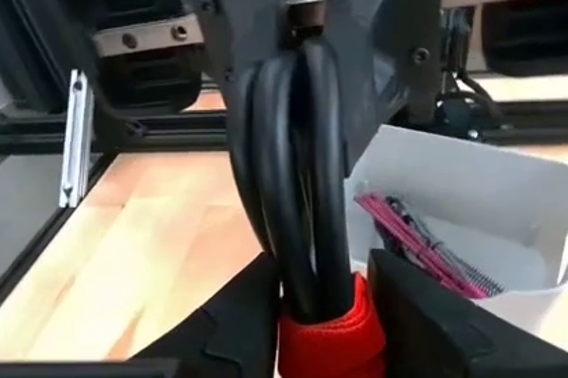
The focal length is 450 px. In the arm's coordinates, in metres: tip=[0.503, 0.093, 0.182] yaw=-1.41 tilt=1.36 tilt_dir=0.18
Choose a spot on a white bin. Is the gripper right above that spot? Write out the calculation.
White bin: pixel (524, 220)
Going straight down, the gripper lands at: (328, 266)
Offset right in the picture ≈ 0.158 m
Offset up in the picture ≈ 0.190 m
Picture right, in the arm's axes = (cos(yaw), sin(yaw)) = (cos(-1.41), sin(-1.41)) = (0.160, -0.987)
Picture up, in the arm's axes = (-sin(yaw), cos(yaw)) = (0.987, 0.160)
Move = offset right * picture right + offset up * picture up = 0.158 * (0.160, -0.987) + 0.190 * (0.987, 0.160) = (0.213, -0.126) m
Goal = tip + move = (0.503, 0.093) + (0.213, -0.126) = (0.716, -0.033) m
Distance to move = sqrt(0.213^2 + (-0.126)^2) = 0.247 m
Lined up (within 0.02 m)? 0.247 >= 0.02, so no
